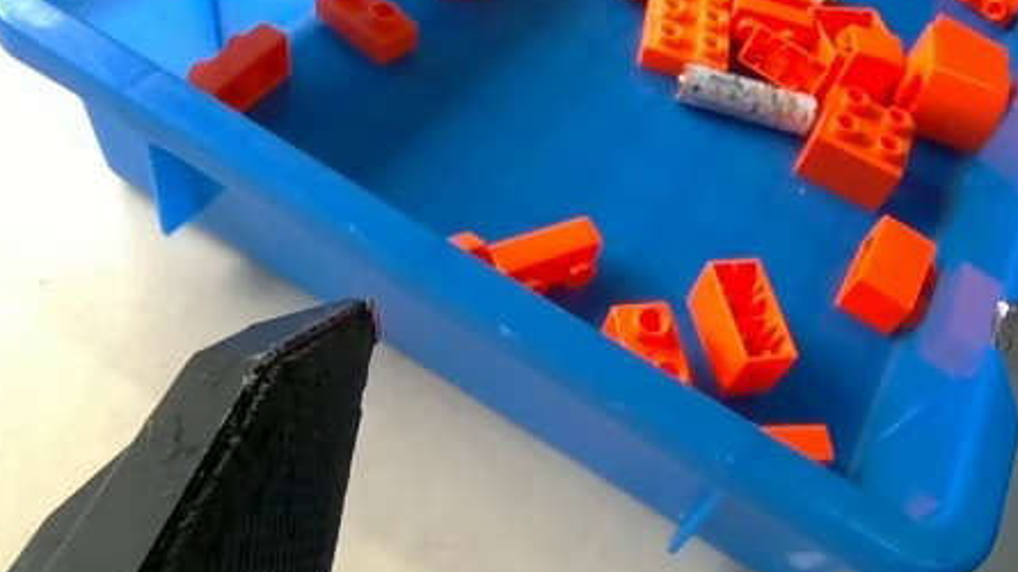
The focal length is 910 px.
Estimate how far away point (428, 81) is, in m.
0.270
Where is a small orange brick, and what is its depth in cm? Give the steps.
Pixel: (893, 275)
Opposite edges: (856, 257), (925, 297)
Apparent size = sqrt((925 - 856)^2 + (297 - 257)^2) = 80 px
True size ≈ 2.2 cm
Distance from the camera = focal length * true size / apparent size = 910 * 2.2 / 80 = 25.0 cm
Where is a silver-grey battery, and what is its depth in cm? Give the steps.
Pixel: (721, 92)
Opposite edges: (679, 80), (816, 118)
Apparent size = sqrt((816 - 679)^2 + (118 - 80)^2) = 142 px
True size ≈ 4.7 cm
Distance from the camera = focal length * true size / apparent size = 910 * 4.7 / 142 = 30.1 cm
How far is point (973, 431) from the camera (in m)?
0.177
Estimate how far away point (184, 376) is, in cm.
7.5
